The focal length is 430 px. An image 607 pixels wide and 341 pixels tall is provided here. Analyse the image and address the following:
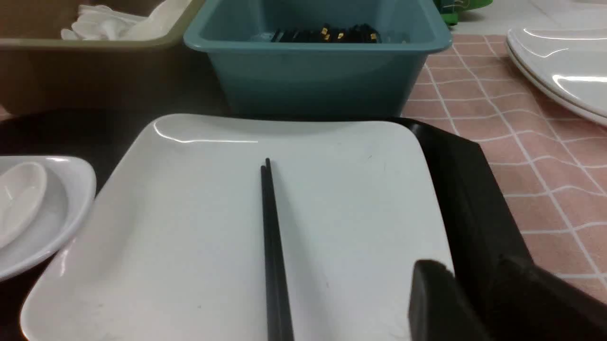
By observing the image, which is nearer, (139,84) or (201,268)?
(201,268)

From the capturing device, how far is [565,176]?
368 mm

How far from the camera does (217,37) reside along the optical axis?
1.414 ft

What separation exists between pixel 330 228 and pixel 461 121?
0.677 ft

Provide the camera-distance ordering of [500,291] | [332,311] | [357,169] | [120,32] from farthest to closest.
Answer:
1. [120,32]
2. [357,169]
3. [332,311]
4. [500,291]

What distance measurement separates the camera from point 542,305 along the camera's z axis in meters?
0.087

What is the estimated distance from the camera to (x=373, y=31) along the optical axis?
1.969 feet

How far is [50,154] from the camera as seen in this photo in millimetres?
391

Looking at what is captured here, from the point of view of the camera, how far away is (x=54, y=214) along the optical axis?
1.066 ft

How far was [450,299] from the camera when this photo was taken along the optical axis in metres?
0.090

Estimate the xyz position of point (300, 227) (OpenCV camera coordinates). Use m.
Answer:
(-0.008, 0.036, 0.318)

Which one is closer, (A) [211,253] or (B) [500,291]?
(B) [500,291]

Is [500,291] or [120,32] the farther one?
[120,32]

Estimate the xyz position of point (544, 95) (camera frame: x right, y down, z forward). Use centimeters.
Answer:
(25.5, -9.2, 47.7)

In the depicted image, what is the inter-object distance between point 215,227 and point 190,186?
54 millimetres

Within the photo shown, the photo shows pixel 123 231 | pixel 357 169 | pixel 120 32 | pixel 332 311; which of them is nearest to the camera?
pixel 332 311

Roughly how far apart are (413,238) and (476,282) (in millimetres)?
53

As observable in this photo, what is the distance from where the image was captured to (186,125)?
395 millimetres

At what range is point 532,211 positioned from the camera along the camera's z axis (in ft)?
1.096

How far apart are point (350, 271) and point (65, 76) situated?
30.9cm

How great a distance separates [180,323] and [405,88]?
28.0 cm

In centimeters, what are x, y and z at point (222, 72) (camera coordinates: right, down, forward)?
(-8.0, -9.4, 38.3)

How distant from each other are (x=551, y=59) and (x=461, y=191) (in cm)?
30.5
